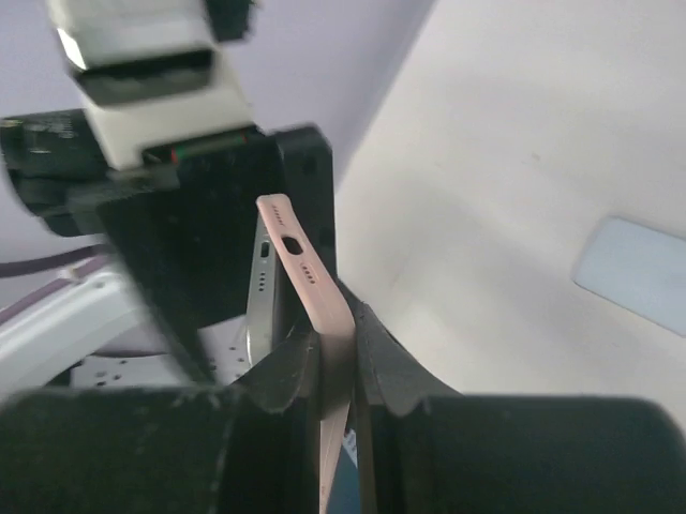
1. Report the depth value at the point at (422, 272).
52.4 centimeters
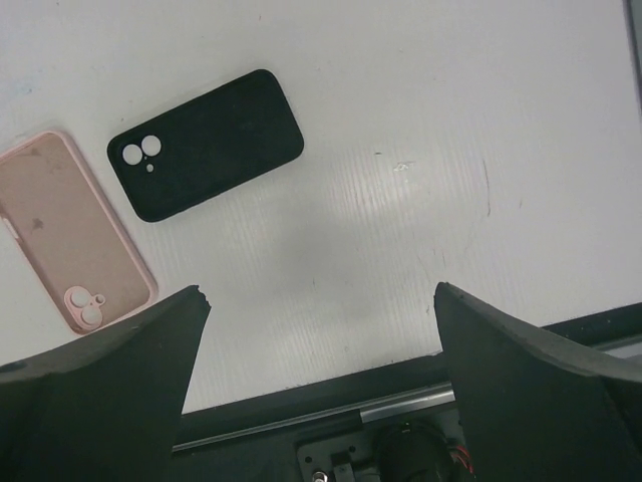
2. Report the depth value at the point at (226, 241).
33.2 centimeters
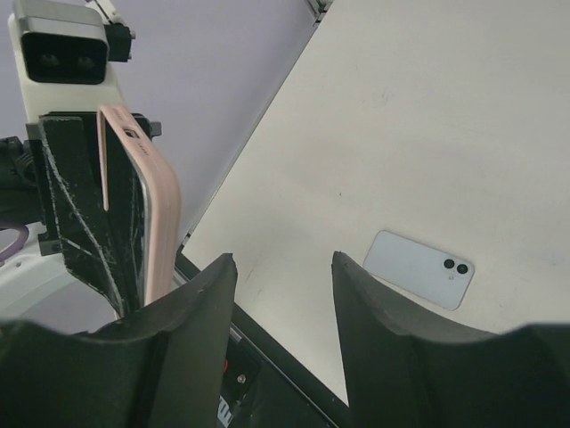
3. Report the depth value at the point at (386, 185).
57.3 centimeters
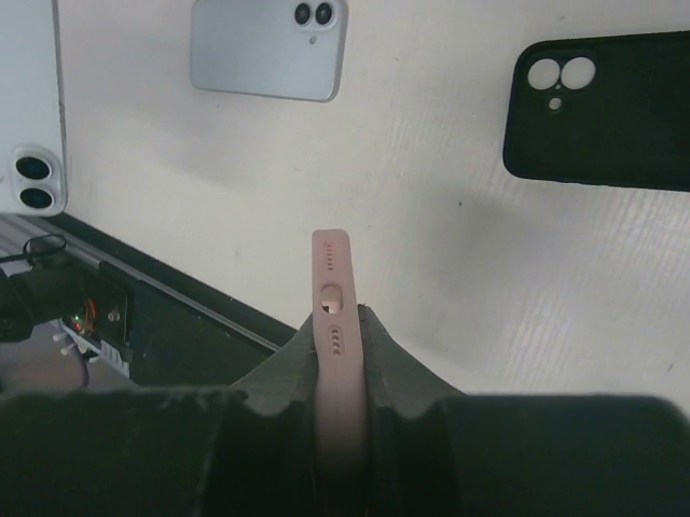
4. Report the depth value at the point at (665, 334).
23.6 centimeters
